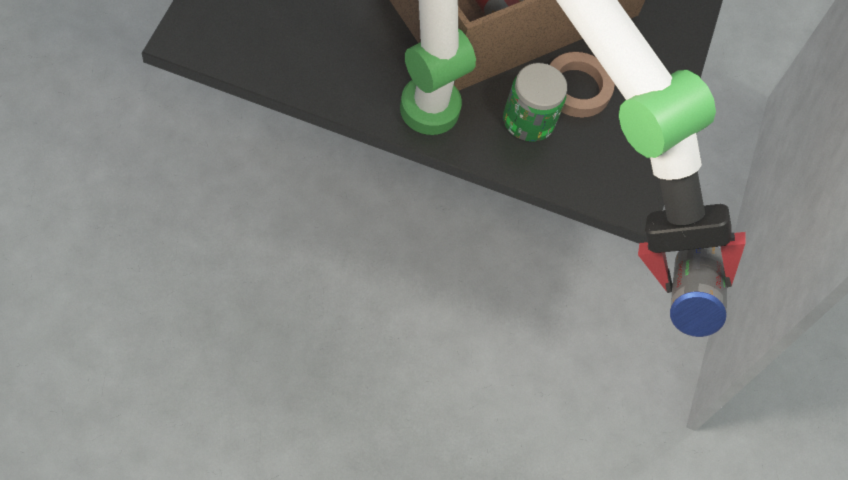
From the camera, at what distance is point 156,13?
258.2cm

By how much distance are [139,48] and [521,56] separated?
108.0 centimetres

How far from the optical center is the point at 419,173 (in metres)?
2.467

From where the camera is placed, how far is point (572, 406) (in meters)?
2.260

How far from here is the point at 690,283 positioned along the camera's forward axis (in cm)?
133.4

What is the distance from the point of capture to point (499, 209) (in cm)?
244.9

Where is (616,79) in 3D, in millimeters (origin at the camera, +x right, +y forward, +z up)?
(219, 1264, 183)

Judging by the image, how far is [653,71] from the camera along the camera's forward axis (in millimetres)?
1245

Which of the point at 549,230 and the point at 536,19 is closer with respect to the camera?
the point at 536,19

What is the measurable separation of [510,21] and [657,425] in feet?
3.166

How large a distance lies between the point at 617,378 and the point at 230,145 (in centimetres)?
97.5

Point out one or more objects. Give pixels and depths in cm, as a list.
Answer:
- can [699,292]: 131.4 cm

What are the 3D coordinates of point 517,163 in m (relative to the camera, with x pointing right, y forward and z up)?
(0.149, 1.766, 0.122)

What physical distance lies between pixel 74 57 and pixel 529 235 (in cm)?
109.7

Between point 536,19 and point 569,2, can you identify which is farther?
point 536,19

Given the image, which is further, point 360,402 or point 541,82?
point 360,402

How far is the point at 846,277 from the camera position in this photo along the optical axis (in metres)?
1.624

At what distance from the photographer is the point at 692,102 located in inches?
48.66
